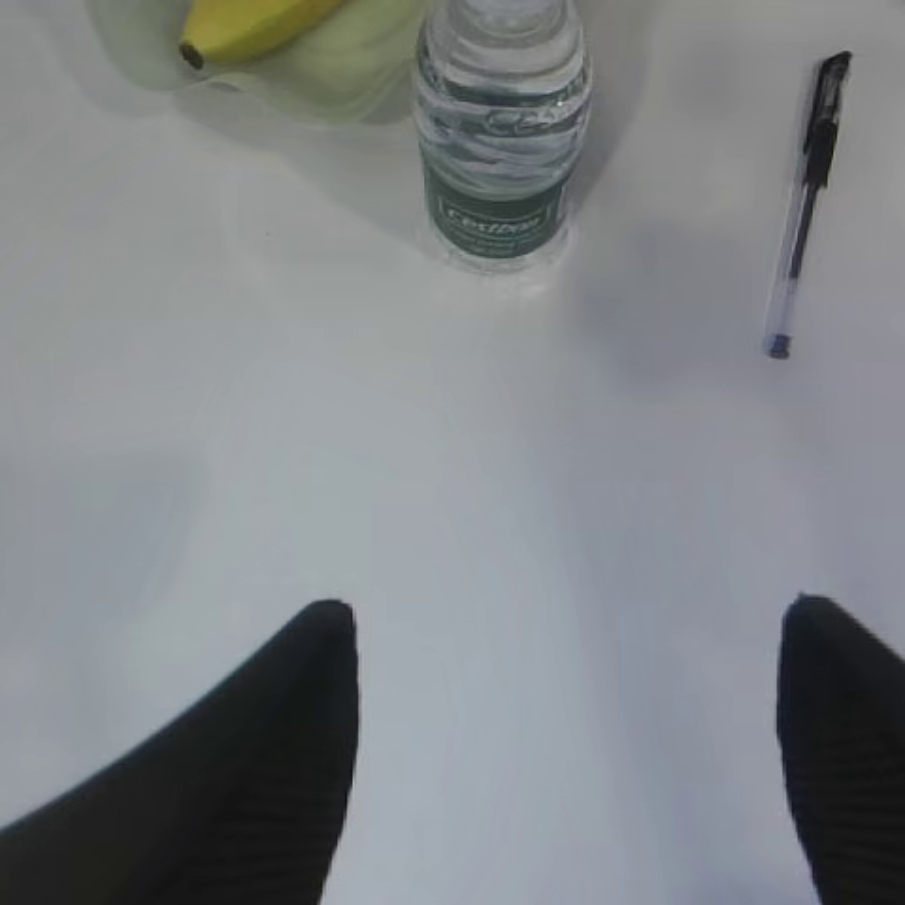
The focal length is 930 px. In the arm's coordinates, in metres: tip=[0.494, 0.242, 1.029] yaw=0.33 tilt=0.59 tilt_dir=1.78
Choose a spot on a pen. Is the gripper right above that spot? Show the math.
Pen: at (830, 74)
Spot straight below the gripper: (510, 642)
Gap right in the picture ≈ 0.141 m
Gap up in the picture ≈ 0.255 m
Picture right, in the arm's axes = (cos(yaw), sin(yaw)) = (cos(0.33), sin(0.33)) = (0.946, 0.324)
Picture up, in the arm's axes = (-sin(yaw), cos(yaw)) = (-0.324, 0.946)
Move = gap right × picture right + gap up × picture up = 0.141 × (0.946, 0.324) + 0.255 × (-0.324, 0.946) = (0.051, 0.287) m
New position = tip + move = (0.494, 0.242) + (0.051, 0.287) = (0.545, 0.529) m
Distance to move = √(0.051² + 0.287²) = 0.291 m
Lined up (within 0.02 m)? 0.291 ≥ 0.02, so no
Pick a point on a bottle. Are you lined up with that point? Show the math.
Bottle: at (504, 65)
Spot straight below the gripper: (510, 642)
Gap right in the picture ≈ -0.009 m
Gap up in the picture ≈ 0.165 m
Picture right, in the arm's axes = (cos(yaw), sin(yaw)) = (cos(0.33), sin(0.33)) = (0.946, 0.324)
Picture up, in the arm's axes = (-sin(yaw), cos(yaw)) = (-0.324, 0.946)
Move = gap right × picture right + gap up × picture up = -0.009 × (0.946, 0.324) + 0.165 × (-0.324, 0.946) = (-0.062, 0.153) m
New position = tip + move = (0.494, 0.242) + (-0.062, 0.153) = (0.432, 0.395) m
Distance to move = √((-0.062)² + 0.153²) = 0.165 m
Lined up (within 0.02 m)? 0.165 ≥ 0.02, so no
